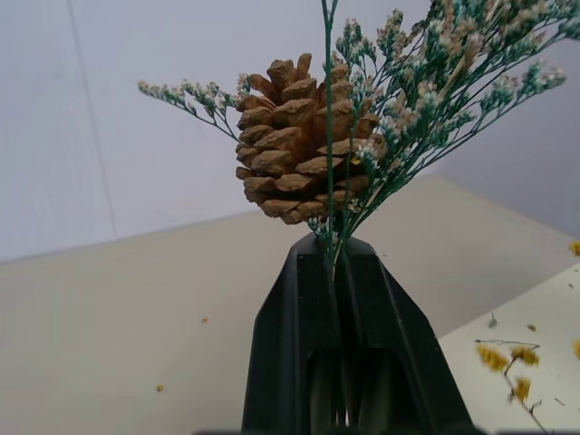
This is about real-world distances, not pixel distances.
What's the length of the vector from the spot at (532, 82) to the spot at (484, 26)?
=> 18 millimeters
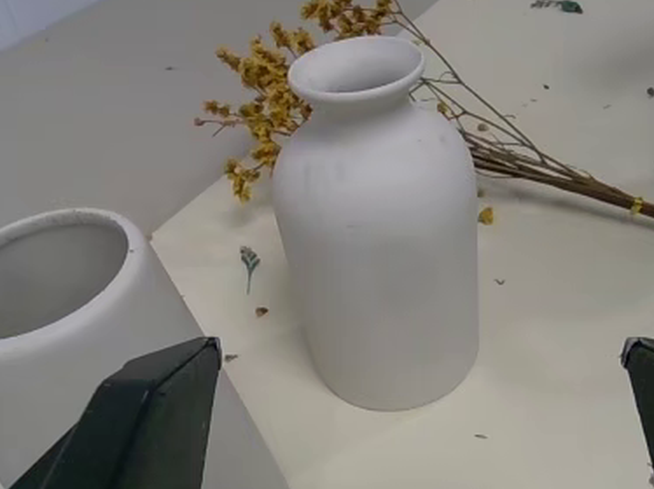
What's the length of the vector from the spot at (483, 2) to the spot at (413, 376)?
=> 455 millimeters
